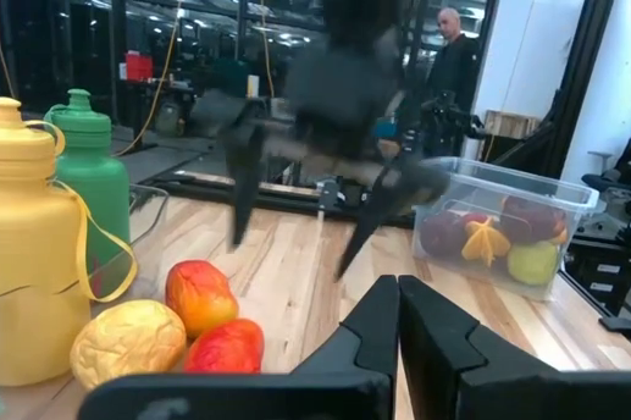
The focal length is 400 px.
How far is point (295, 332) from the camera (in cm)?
40.7
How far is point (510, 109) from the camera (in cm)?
377.1
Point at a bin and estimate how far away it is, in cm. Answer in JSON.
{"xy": [497, 230], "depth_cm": 56.0}
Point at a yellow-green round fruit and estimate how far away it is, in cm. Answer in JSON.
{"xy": [531, 260], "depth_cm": 55.1}
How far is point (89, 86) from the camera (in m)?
4.278
